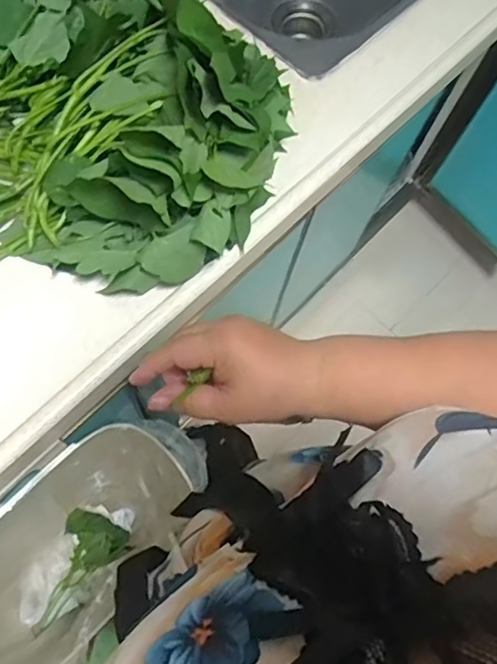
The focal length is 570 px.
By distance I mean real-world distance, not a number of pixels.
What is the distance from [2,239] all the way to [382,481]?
0.448 m

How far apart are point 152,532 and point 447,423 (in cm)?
50.6

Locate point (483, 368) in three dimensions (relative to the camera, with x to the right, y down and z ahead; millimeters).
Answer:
(155, 23, 387)

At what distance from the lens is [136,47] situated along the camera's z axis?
1.801 feet

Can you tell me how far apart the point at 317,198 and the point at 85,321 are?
281mm

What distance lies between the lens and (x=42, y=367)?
1.728 ft

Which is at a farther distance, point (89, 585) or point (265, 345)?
point (89, 585)

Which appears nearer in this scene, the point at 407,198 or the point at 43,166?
the point at 43,166

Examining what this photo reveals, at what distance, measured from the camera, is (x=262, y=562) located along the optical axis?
281 mm

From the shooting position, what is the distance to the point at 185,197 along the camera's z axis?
48.2 cm

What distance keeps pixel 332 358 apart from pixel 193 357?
0.093 meters

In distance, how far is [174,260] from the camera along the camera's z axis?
520 millimetres

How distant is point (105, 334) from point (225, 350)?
20.5 cm

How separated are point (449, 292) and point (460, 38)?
3.147ft

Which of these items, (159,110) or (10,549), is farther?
(10,549)

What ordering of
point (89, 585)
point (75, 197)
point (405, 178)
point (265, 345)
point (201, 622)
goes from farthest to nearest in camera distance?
point (405, 178)
point (89, 585)
point (75, 197)
point (265, 345)
point (201, 622)

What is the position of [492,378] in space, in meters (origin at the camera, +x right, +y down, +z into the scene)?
(0.160, 0.030, 0.383)

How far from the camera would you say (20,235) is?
0.558 meters

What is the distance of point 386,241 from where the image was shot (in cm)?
159.5

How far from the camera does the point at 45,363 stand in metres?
0.528

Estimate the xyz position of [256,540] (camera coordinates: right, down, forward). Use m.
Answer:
(0.003, 0.103, 0.296)

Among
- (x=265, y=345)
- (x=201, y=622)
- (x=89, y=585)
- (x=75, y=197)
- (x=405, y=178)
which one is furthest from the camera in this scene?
(x=405, y=178)

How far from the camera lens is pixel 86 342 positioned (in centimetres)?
53.4
